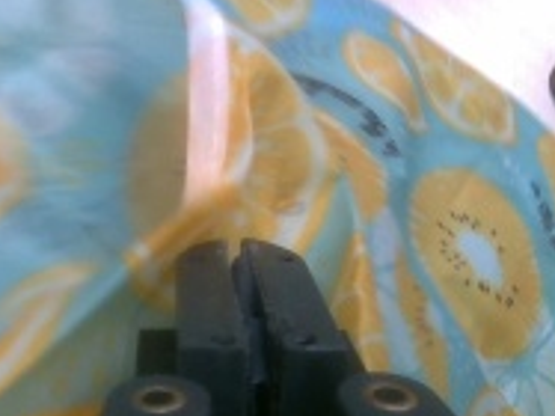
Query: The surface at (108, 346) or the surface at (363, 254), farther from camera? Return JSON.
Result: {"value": "surface at (363, 254)"}
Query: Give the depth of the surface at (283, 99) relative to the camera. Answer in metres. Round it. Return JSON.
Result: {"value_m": 0.13}
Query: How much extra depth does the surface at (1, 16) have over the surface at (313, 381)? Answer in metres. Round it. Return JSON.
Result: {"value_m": 0.05}
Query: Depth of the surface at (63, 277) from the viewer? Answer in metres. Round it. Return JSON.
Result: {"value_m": 0.09}
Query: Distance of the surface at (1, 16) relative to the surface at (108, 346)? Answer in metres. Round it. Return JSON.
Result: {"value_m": 0.08}
